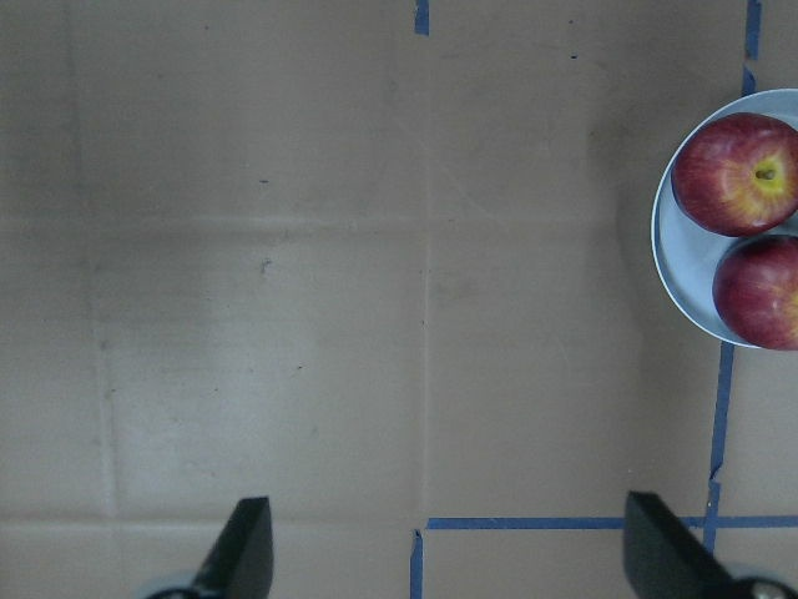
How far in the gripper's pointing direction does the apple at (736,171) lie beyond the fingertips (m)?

~0.211 m.

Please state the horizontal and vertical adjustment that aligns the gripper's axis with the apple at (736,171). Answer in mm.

Right 192 mm; up 117 mm.

